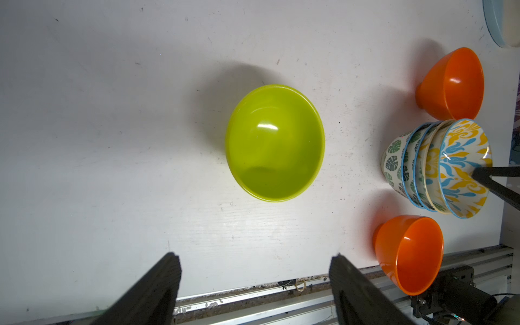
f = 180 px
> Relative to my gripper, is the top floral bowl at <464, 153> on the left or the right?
right
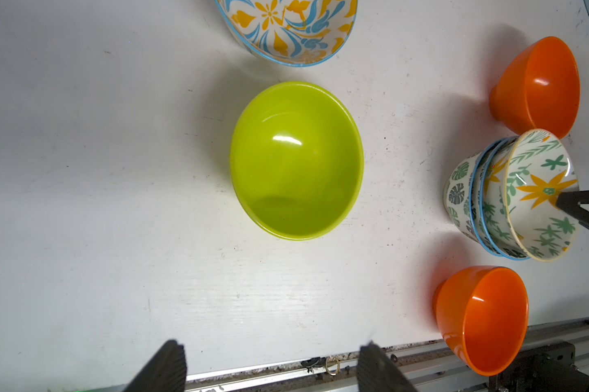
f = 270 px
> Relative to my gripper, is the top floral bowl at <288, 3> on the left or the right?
right
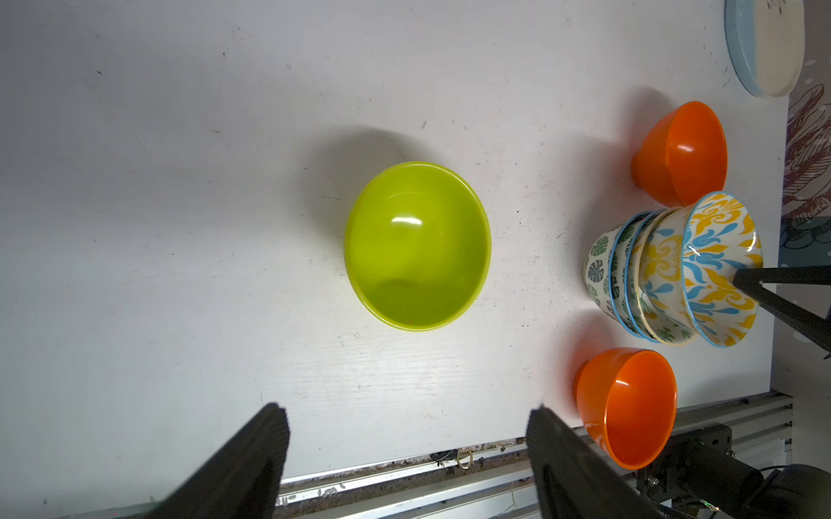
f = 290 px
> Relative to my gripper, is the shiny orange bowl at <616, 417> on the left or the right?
right
